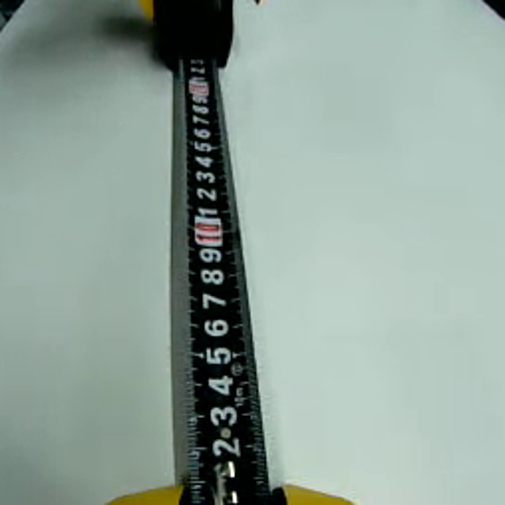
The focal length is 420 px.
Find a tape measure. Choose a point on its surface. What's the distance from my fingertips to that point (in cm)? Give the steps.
Where the fingertips would meet: pixel (243, 471), depth ≈ 12.5 cm
Tape measure: pixel (229, 480), depth ≈ 11.6 cm
Forward = object depth − fingertip depth = 11.6 − 12.5 = -0.9 cm
Right of the fingertips ≈ -0.5 cm
Down from the fingertips ≈ -0.2 cm
Distance = √(forward² + right² + down²) = √((-0.9)² + (-0.5)² + (-0.2)²) = 1.0 cm
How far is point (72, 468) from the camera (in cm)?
12.5
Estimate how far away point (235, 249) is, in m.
0.164
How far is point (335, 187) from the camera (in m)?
0.188
